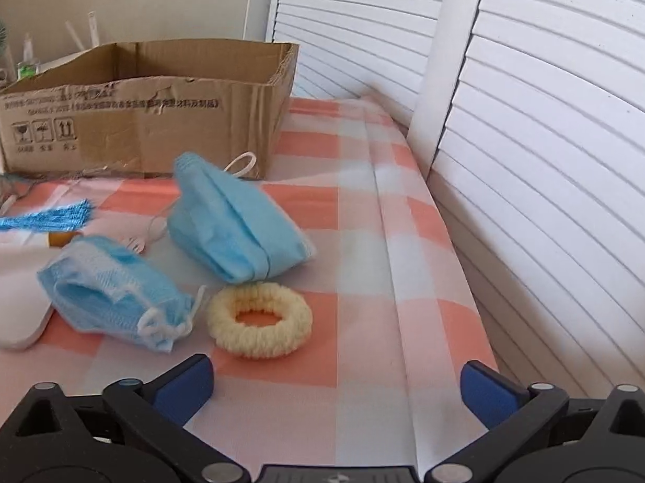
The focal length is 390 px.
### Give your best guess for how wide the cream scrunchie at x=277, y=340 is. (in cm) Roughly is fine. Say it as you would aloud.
five centimetres

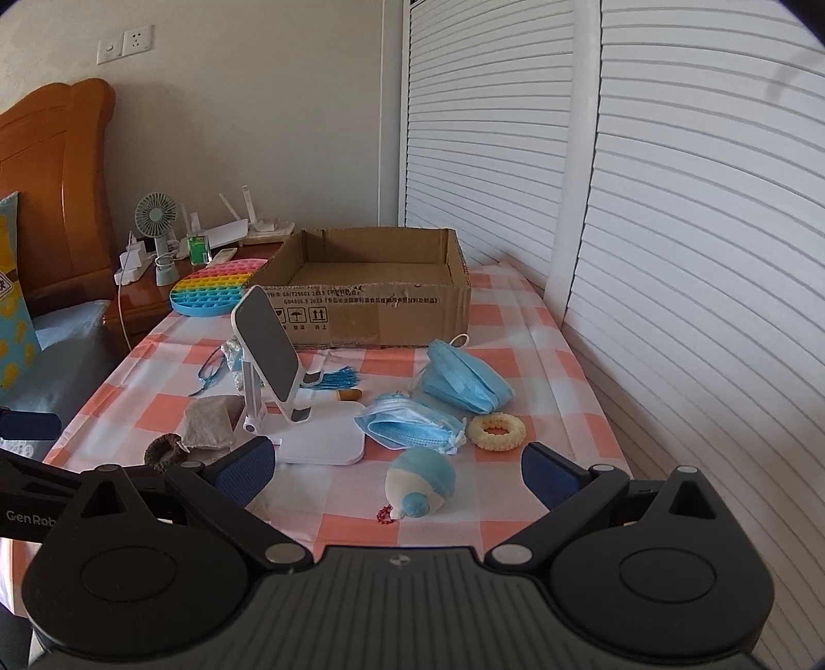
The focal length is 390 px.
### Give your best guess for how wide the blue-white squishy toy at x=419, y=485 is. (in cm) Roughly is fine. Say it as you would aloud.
five centimetres

